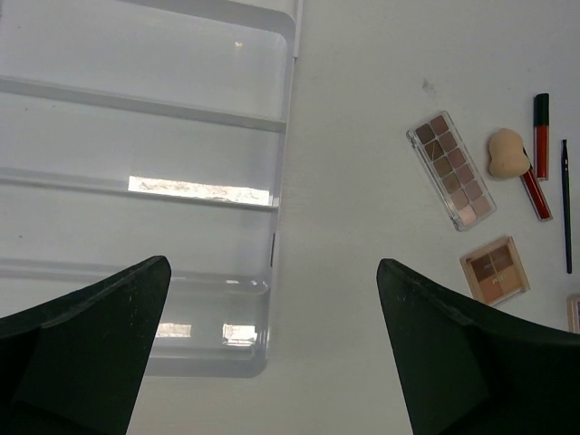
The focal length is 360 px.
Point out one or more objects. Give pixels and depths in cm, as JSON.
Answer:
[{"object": "sponge", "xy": [507, 152], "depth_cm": 38.0}, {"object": "long palette", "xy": [451, 170], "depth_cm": 39.4}]

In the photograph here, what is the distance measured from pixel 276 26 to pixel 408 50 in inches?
5.91

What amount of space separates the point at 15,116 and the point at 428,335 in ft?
1.22

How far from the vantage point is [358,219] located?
0.37 metres

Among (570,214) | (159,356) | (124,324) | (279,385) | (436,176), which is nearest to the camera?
(124,324)

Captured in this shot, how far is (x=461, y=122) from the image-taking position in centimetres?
40.1

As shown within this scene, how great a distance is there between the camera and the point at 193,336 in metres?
0.34

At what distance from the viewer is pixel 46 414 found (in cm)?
7.5

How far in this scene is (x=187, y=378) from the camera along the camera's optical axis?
339 mm

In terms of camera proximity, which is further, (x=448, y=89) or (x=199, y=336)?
(x=448, y=89)

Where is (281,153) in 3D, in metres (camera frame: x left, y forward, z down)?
(0.005, 0.357, -0.070)

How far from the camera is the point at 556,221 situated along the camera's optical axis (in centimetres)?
42.4

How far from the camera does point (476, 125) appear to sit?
40.5 centimetres

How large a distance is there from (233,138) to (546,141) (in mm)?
365

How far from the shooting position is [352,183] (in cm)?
37.4

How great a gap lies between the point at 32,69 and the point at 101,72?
57mm

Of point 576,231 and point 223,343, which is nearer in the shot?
point 223,343

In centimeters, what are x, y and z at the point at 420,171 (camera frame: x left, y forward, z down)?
(-14.8, 39.0, -5.7)
